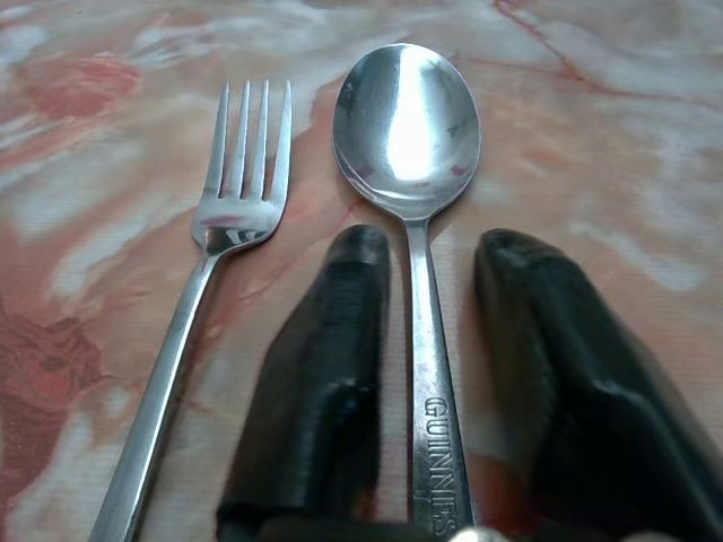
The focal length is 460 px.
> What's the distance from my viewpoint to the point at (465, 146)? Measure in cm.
approx. 12.2 centimeters
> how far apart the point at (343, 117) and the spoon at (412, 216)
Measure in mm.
approx. 34 millimeters
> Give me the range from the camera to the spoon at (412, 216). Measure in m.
approx. 0.116 meters
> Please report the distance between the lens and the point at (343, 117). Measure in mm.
approx. 124 millimeters
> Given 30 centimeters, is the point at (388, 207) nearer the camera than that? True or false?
true
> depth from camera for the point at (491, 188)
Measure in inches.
approx. 5.2 inches
